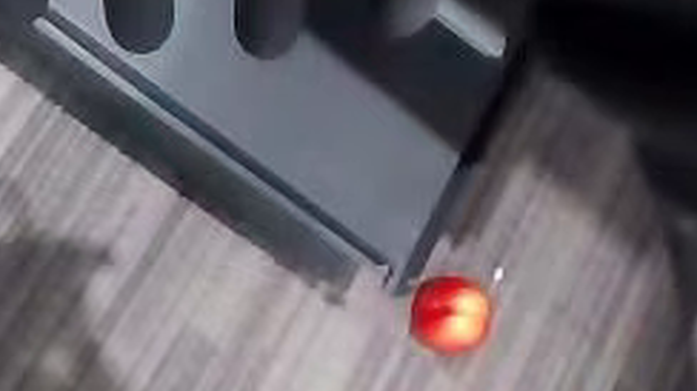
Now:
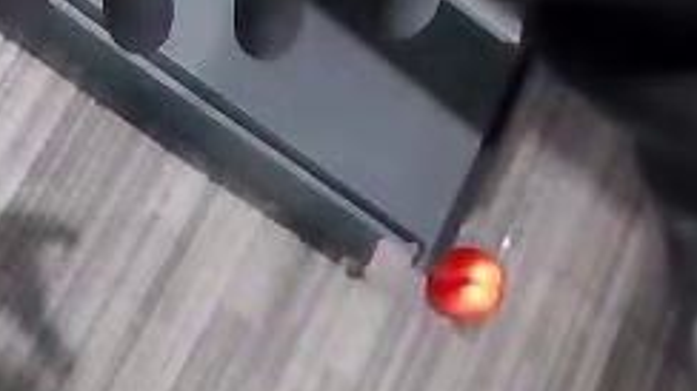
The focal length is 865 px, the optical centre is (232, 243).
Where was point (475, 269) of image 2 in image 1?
[461, 299]
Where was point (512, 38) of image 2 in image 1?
[496, 54]
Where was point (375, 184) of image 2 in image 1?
[341, 199]
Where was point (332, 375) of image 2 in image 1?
out of view
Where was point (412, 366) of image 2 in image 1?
out of view
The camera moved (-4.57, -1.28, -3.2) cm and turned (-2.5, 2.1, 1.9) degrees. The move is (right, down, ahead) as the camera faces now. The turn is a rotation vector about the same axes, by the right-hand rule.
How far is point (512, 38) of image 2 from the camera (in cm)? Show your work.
In image 1: (496, 54)
Lens distortion: small
Without the rotation = (496, 54) rotated by (2.5, -2.1, -1.9) degrees = (457, 8)
Disparity in x = 457 − 512 = -55 px
Pixels from centre = 457 − 232 = 225 px
Depth = (focal length × move right − pixels from centre × move ahead) / disparity = (865 × (-4.57) − 225 × (-3.2)) / (-55) = (-3953.05 − (-720)) / (-55) = -3233.05 / (-55) = 58.8 cm
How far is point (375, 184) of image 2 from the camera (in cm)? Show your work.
In image 1: (341, 199)
Lens distortion: small
Without the rotation = (341, 199) rotated by (2.5, -2.1, -1.9) degrees = (307, 158)
Disparity in x = 307 − 375 = -68 px
Pixels from centre = 307 − 232 = 75 px
Depth = (focal length × move right − pixels from centre × move ahead) / disparity = (865 × (-4.57) − 75 × (-3.2)) / (-68) = (-3953.05 − (-240)) / (-68) = -3713.05 / (-68) = 54.6 cm
